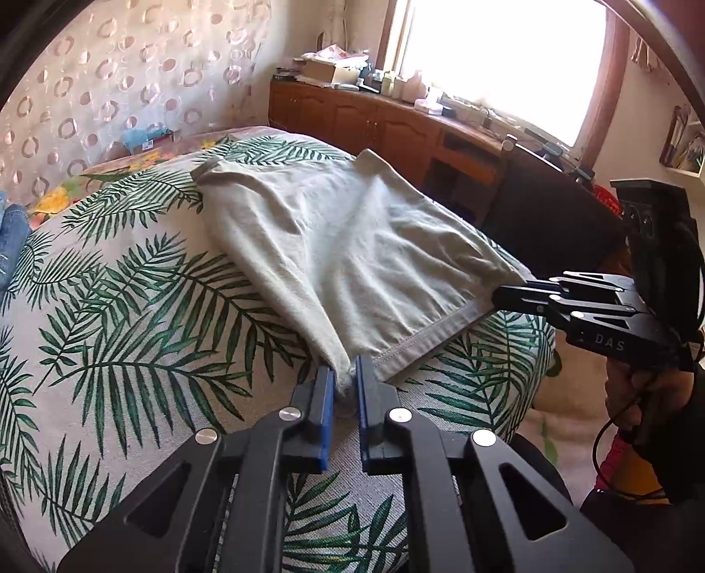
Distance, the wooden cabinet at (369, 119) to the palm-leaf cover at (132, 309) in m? 1.457 m
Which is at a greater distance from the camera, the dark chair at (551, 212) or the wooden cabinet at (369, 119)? the wooden cabinet
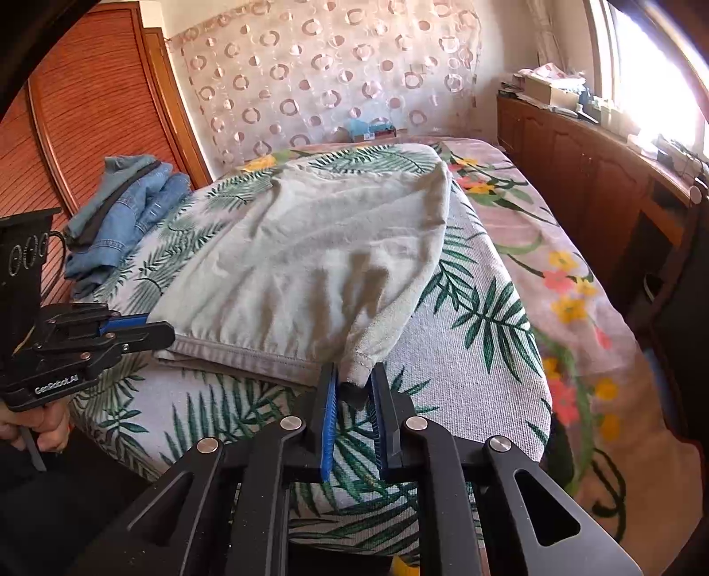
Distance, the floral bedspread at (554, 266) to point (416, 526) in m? 0.618 m
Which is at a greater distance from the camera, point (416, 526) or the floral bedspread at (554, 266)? the floral bedspread at (554, 266)
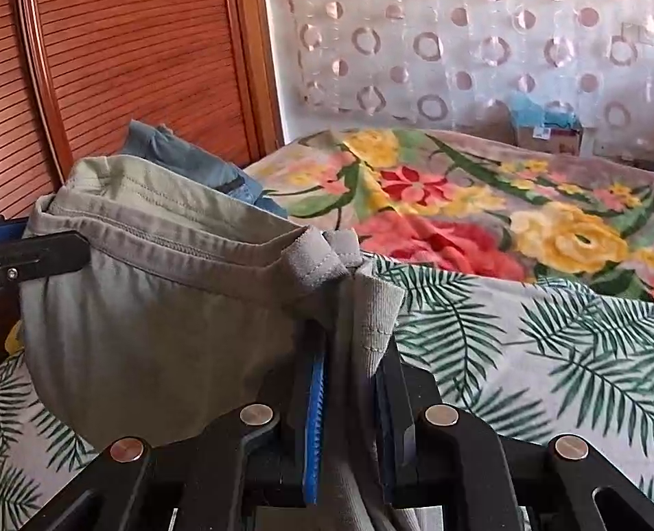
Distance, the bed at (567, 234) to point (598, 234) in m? 0.077 m
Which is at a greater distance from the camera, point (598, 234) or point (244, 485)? point (598, 234)
